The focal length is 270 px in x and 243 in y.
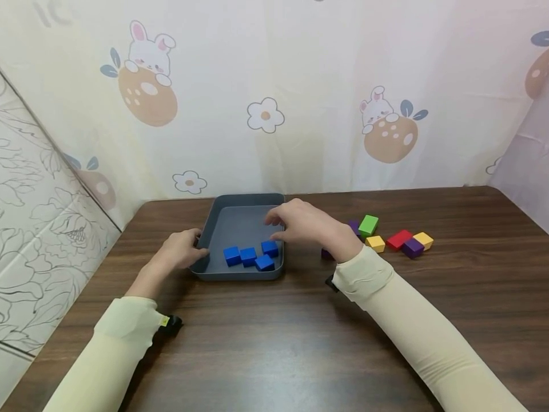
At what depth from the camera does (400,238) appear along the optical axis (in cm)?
56.5

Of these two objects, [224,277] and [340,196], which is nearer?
[224,277]

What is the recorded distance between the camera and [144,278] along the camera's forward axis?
44.7 cm

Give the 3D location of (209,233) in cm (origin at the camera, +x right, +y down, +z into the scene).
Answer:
(-15.4, 7.3, 64.3)

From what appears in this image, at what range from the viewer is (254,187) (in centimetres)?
75.1

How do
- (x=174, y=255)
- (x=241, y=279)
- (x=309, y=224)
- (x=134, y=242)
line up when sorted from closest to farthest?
1. (x=309, y=224)
2. (x=174, y=255)
3. (x=241, y=279)
4. (x=134, y=242)

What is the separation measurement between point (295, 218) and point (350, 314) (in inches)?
8.60

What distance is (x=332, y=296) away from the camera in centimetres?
49.5

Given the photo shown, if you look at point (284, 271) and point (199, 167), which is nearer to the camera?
point (284, 271)

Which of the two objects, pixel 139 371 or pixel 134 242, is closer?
pixel 139 371

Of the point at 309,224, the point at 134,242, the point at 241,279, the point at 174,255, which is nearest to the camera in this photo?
the point at 309,224

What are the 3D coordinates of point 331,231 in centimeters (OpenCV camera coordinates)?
(8.7, 4.3, 40.2)

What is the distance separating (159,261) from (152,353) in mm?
162

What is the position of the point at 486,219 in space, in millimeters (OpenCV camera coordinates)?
(506, 37, 607)

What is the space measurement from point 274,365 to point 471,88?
704 mm

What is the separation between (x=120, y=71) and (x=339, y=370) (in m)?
0.719

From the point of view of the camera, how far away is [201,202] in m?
0.772

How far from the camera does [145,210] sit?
0.762 m

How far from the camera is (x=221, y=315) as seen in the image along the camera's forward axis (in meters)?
0.484

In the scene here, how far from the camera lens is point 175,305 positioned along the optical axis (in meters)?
0.510

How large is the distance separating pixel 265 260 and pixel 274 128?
0.338 m

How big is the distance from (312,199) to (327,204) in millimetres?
54

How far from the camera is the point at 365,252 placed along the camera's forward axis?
1.235ft
